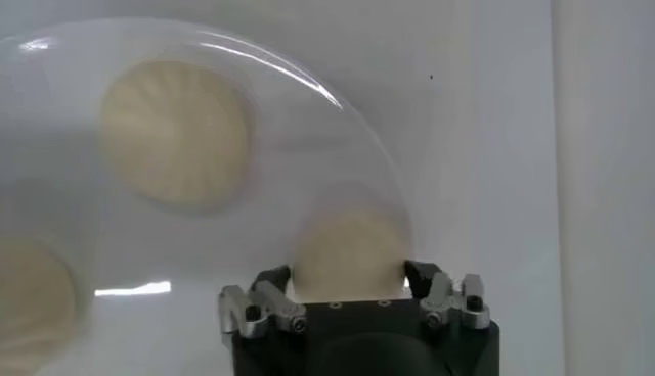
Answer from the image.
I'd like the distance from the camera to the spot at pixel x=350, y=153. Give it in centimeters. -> 25.1 centimeters.
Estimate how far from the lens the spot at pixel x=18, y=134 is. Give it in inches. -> 8.5 inches.
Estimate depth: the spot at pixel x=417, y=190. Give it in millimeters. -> 280 millimeters.
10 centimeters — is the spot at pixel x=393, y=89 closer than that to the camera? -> No.
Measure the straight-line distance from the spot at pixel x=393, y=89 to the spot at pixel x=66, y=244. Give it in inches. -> 9.8 inches.
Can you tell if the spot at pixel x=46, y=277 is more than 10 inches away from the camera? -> No.
